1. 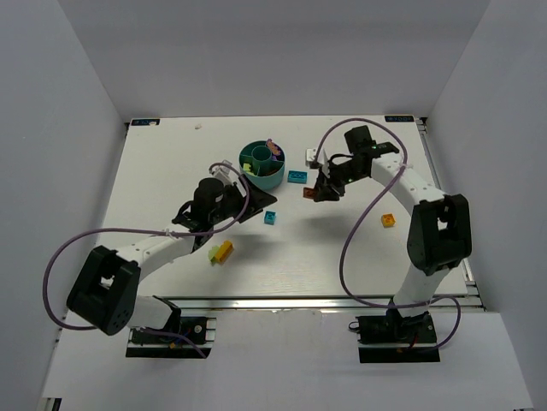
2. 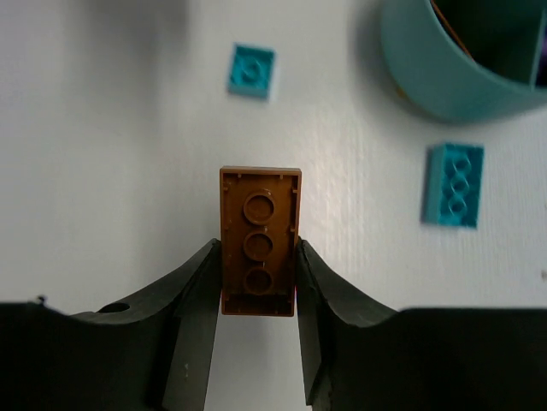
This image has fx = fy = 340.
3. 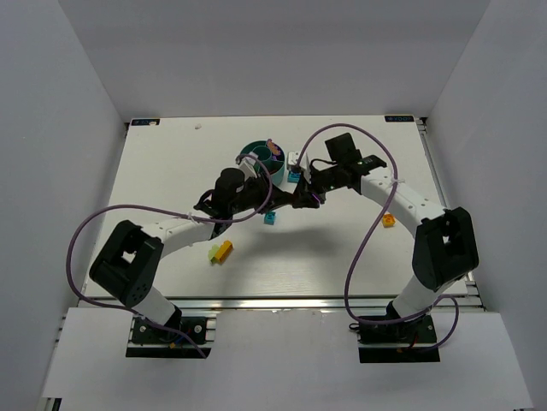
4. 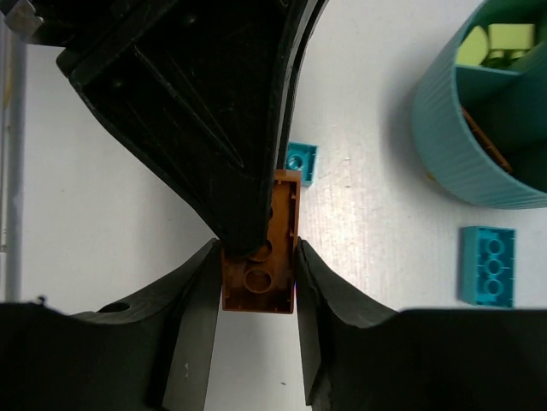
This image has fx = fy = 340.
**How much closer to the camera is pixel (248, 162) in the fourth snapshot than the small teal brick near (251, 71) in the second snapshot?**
14.4cm

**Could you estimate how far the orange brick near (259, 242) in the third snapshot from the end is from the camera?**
About 13.7cm

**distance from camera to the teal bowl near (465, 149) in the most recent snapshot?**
About 21.1cm

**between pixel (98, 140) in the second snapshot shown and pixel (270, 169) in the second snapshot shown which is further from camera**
Pixel (98, 140) in the second snapshot shown

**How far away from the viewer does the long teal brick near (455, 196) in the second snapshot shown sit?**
About 25.4cm

